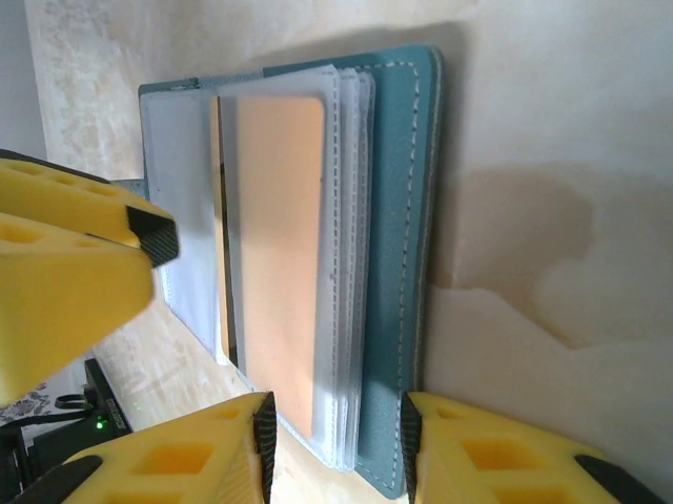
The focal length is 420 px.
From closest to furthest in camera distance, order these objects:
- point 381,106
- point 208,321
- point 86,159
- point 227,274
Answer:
1. point 381,106
2. point 227,274
3. point 208,321
4. point 86,159

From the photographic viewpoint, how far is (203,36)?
0.468 feet

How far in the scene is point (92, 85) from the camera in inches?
10.35

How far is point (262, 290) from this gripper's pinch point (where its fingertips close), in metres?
0.04

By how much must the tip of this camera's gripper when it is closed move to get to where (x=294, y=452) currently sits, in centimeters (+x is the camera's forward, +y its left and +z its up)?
(5.3, 1.5, -3.4)

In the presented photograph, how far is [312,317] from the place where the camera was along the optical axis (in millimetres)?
99

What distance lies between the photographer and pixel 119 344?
0.34 meters

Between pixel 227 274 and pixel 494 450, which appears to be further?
pixel 227 274

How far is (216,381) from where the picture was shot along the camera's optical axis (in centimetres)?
19.0

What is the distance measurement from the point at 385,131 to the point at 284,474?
5.24 inches

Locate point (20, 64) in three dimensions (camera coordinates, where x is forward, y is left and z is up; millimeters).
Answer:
(485, 374, 228)

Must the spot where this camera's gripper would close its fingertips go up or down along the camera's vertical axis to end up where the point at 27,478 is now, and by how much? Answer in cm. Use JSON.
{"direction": "down", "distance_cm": 14.8}

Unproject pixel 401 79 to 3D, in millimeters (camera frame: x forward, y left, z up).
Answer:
(77, -12, 33)

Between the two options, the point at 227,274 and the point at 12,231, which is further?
the point at 227,274

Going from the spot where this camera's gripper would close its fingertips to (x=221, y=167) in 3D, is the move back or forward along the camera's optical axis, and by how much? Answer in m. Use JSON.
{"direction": "forward", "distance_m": 0.032}

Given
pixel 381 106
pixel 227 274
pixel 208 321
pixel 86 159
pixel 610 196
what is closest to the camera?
pixel 610 196

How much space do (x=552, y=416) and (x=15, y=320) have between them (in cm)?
10.6

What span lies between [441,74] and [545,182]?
27 millimetres

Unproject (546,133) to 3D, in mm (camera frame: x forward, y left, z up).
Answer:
(65, -33, 20)

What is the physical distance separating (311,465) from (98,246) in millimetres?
96

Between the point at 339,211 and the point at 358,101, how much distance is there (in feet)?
0.07

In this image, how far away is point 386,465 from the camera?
10.0cm

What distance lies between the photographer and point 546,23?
0.06 meters

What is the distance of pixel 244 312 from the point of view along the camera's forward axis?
0.13 m

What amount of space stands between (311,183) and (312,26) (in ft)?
0.14

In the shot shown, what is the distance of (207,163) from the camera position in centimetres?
13.4
